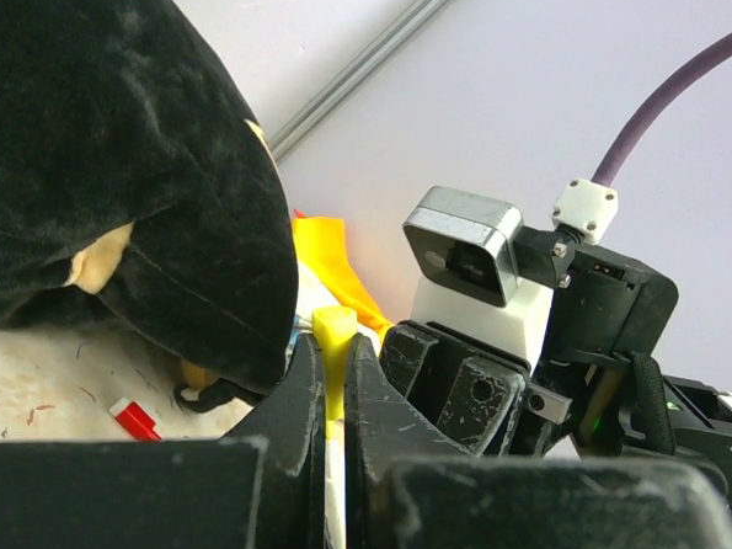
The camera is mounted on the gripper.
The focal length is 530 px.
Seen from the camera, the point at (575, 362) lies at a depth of 10.8 inches.
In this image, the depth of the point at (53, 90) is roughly 9.3 inches.
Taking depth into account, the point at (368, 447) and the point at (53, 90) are 9.5 inches apart.
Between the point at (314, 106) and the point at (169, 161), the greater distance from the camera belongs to the point at (314, 106).
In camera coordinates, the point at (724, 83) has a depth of 26.1 inches.
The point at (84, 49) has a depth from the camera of 9.8 inches.
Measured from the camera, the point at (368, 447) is 2.9 inches away.
